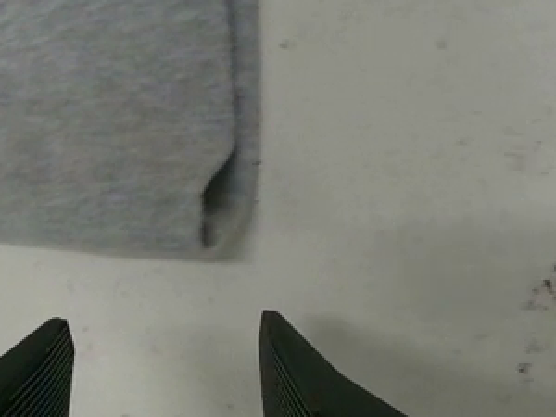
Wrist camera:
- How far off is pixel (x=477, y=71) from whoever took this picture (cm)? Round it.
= 15
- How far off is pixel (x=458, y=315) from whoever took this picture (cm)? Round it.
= 15
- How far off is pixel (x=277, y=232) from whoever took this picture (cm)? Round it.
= 18
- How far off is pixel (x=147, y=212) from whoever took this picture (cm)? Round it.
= 20
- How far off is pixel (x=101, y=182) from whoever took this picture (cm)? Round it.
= 20
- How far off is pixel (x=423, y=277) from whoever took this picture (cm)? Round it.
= 16
